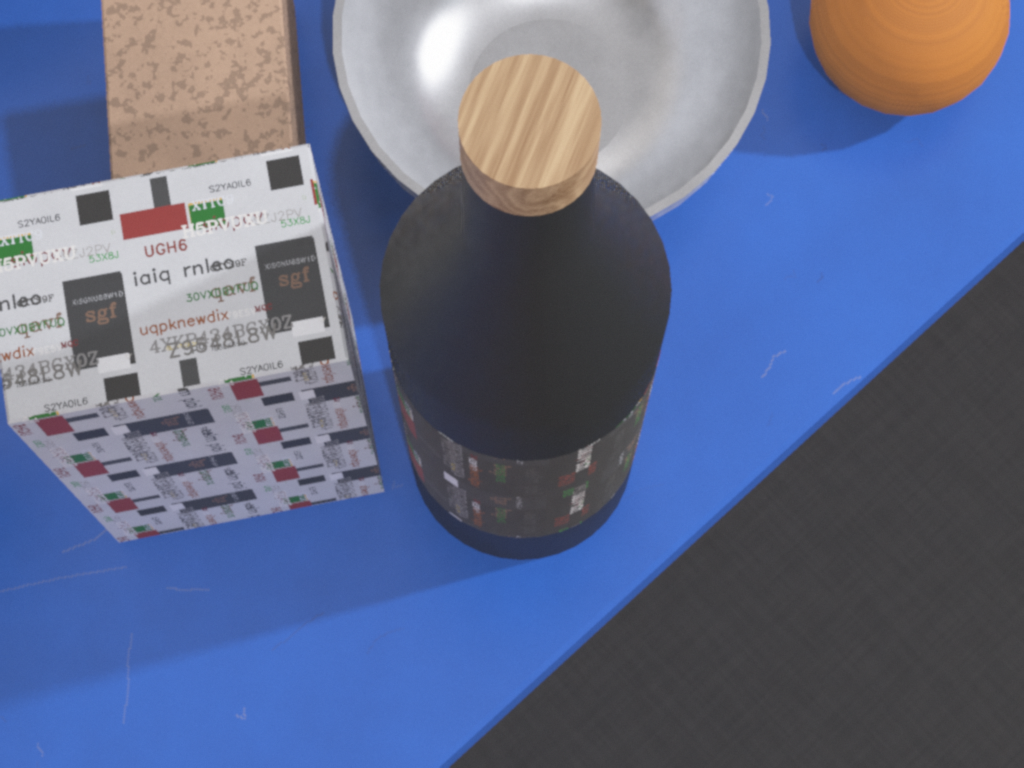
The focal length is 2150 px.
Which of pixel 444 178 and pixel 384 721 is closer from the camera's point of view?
pixel 444 178

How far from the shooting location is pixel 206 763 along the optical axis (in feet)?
2.331

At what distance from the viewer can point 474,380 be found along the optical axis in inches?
21.14

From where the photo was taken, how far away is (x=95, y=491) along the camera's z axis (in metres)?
0.655

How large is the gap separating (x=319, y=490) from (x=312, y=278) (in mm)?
150

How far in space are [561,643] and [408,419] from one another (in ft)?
0.446

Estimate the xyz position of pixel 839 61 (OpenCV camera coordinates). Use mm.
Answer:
(112, -110, 733)

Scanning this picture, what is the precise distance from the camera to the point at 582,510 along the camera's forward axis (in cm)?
67.1

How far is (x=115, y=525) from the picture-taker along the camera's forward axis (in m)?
0.704

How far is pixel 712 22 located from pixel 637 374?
0.783 feet

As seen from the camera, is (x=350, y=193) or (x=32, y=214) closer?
(x=32, y=214)

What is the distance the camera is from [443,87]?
2.515 ft

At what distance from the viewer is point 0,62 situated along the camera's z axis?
775 mm

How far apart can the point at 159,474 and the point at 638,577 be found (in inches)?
6.78

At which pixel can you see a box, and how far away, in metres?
(185, 344), 0.572 metres

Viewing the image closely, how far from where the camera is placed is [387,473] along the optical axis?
2.414ft

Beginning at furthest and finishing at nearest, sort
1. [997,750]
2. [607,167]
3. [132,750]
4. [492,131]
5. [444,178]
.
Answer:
[997,750] > [607,167] > [132,750] > [444,178] > [492,131]

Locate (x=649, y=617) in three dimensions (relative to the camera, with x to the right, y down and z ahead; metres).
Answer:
(0.088, 0.149, 1.372)
